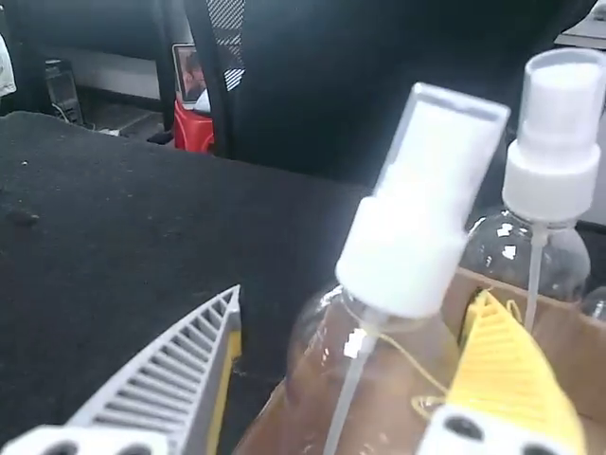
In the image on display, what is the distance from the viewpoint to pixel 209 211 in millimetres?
342

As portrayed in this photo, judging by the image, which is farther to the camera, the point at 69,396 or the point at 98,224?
the point at 98,224

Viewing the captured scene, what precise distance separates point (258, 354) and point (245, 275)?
6.4 cm

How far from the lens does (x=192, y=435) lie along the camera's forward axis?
81mm

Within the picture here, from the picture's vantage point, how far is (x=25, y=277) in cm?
27.9

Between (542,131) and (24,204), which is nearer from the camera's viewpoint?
(542,131)

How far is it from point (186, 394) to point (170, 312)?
182 mm

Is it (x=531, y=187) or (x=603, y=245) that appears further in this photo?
(x=603, y=245)

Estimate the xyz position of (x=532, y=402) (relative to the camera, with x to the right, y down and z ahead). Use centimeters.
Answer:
(4.4, 3.3, 7.9)

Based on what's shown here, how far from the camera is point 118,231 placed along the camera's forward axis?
1.044ft

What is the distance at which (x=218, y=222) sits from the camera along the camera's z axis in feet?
1.085

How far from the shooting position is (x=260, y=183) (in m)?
0.379

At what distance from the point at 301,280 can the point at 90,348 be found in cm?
13.0

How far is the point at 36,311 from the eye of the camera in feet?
0.838

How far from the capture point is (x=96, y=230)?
0.319 meters

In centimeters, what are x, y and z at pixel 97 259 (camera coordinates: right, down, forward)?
(-13.2, 2.6, 29.3)

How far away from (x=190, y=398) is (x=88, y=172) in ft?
1.146
